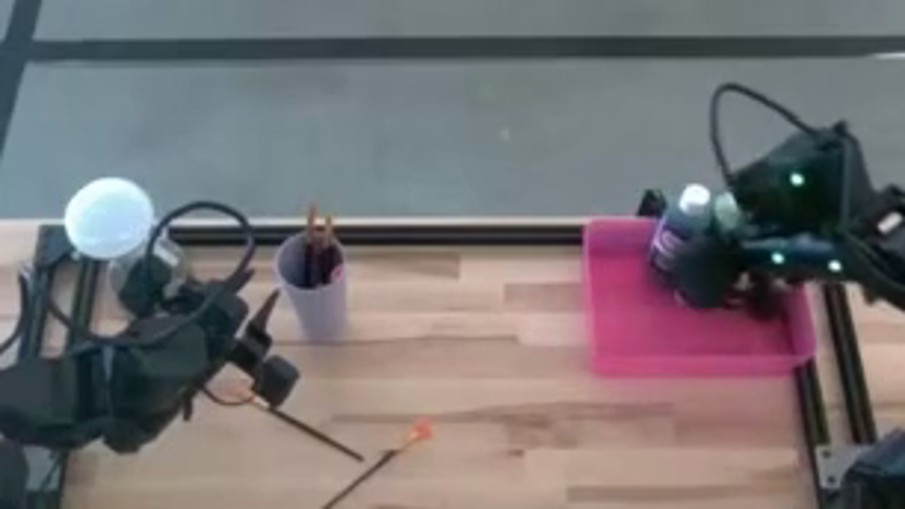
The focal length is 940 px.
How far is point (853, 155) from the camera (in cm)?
75.0
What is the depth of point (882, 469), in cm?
89.3
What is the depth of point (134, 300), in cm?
89.9
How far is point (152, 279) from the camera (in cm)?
87.0
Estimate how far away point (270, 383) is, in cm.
87.3
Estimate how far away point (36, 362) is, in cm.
78.9
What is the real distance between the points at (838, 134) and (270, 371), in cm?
52.8
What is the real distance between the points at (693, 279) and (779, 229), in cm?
8.6
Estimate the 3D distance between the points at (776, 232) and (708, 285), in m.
0.076
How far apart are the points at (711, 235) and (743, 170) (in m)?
0.063
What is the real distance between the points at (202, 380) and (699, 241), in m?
0.469
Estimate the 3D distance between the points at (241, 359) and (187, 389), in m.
0.066
